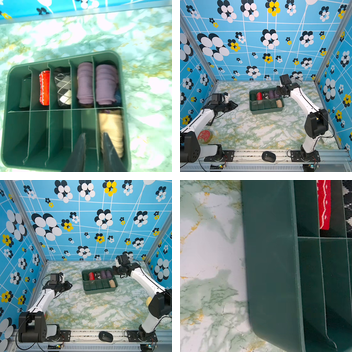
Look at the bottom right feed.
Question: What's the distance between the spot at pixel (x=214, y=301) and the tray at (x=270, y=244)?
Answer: ~0.084m

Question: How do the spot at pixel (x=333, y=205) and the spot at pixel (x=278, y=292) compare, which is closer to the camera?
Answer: The spot at pixel (x=278, y=292), by the look of it.

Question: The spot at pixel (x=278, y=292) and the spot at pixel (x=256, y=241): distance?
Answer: It's about 0.058m.

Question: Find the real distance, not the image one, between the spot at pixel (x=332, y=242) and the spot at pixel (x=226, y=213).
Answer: Around 0.147m.

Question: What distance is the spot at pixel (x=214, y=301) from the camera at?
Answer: That's 0.228m.

